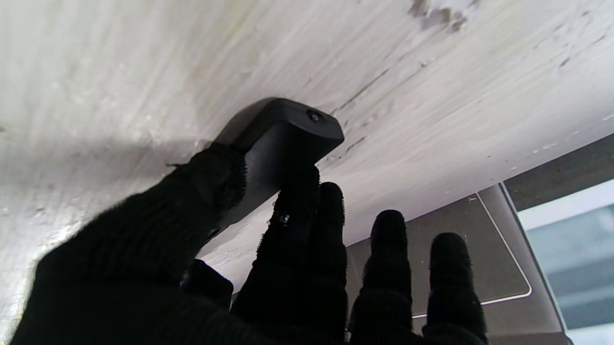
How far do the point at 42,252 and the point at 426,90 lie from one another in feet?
0.717

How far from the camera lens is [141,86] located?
0.072m

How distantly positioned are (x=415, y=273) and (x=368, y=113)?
41.2cm

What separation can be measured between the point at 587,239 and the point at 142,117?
1.603 ft

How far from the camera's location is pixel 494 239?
38.6 cm

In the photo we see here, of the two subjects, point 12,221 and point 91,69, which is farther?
point 12,221

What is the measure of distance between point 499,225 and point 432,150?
301mm

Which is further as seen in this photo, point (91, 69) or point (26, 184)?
point (26, 184)

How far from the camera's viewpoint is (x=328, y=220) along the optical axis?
13.0cm

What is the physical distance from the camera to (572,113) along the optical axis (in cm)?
19.5

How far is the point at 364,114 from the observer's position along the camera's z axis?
0.117 m

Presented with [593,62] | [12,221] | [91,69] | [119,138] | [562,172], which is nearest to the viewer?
[91,69]

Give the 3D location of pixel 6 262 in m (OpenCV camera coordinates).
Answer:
(-0.167, 0.048, 0.143)

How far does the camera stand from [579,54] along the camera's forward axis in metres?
0.123

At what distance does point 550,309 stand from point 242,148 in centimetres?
45.7

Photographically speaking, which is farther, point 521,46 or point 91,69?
point 521,46

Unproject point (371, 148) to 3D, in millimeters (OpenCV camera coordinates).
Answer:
(38, -16, 148)

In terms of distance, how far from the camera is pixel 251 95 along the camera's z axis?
0.087m

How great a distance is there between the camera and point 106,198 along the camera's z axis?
4.54 inches

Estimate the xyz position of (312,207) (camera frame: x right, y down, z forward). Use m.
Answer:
(0.004, 0.014, 0.125)

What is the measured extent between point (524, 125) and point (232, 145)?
0.672 feet

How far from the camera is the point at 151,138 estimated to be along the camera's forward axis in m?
0.091

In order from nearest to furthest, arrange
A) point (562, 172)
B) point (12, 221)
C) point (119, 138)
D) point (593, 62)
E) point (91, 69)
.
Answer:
point (91, 69) < point (119, 138) < point (12, 221) < point (593, 62) < point (562, 172)
